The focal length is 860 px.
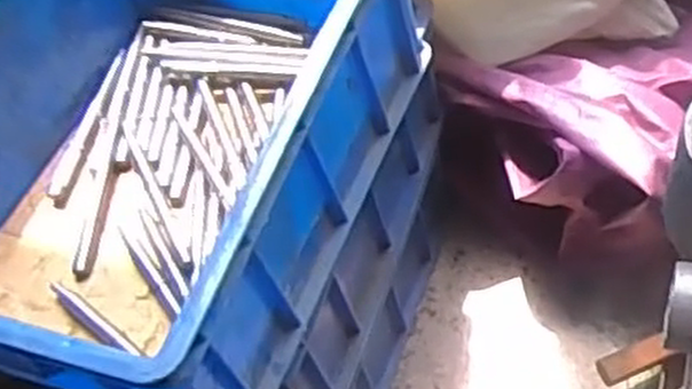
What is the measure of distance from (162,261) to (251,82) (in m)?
0.181

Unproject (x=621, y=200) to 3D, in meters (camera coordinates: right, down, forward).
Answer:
(0.261, 0.005, 0.785)

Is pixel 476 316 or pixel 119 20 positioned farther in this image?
pixel 476 316

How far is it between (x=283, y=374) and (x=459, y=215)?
402 millimetres

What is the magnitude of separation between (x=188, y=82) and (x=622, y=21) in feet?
1.433

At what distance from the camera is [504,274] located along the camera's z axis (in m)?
0.954

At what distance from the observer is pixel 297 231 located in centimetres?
62.4

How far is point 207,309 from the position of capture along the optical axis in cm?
52.1

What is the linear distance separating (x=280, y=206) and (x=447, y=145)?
16.62 inches

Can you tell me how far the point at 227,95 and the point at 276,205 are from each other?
23.0 cm

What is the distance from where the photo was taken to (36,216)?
749mm

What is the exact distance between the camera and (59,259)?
0.724 m

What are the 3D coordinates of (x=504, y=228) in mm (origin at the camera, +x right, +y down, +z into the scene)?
(183, 38, 973)

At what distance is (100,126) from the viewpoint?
2.547 feet

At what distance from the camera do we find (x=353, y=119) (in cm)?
68.0

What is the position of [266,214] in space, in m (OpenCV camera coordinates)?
(-0.048, 0.014, 0.568)

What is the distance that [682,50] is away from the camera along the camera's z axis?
0.856 meters

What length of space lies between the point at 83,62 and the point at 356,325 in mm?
322

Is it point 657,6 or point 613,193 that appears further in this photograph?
point 657,6

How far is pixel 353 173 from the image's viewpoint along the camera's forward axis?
27.56 inches
